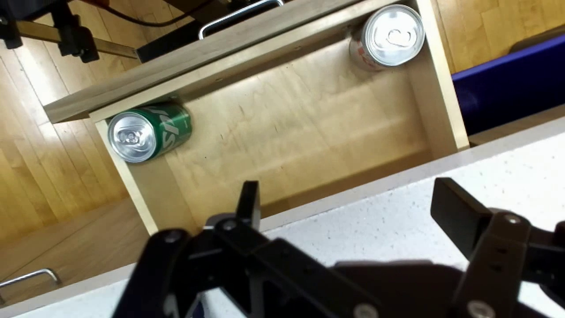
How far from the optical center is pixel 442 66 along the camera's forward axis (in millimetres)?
315

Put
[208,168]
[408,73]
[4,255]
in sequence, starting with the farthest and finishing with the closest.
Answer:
1. [4,255]
2. [208,168]
3. [408,73]

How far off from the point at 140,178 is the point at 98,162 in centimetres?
98.4

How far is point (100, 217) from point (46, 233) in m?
0.271

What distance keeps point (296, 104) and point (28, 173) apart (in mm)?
1295

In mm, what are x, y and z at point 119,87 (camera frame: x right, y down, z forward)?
(-166, -68, 324)

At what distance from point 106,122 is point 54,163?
1106 millimetres

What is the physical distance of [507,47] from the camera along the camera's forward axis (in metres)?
1.038

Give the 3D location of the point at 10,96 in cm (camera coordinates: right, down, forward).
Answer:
(-100.4, -21.4, 117.7)

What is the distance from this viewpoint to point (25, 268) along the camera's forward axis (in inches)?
26.31

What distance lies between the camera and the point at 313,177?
44.3 cm

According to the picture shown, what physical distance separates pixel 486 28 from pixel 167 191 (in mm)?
1094

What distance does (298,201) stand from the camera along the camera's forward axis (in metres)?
0.452

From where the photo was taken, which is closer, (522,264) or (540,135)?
(522,264)

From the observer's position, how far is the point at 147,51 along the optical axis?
3.378ft

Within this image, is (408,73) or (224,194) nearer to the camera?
(408,73)

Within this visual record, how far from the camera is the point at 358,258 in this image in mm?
298

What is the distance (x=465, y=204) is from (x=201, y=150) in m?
0.368

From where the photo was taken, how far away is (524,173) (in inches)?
10.69

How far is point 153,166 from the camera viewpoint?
0.413 meters

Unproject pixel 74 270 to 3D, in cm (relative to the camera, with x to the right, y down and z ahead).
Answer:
(-32.6, 17.8, 49.8)

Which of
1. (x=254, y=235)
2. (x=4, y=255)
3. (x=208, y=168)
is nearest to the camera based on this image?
(x=254, y=235)

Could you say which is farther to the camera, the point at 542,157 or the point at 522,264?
the point at 542,157
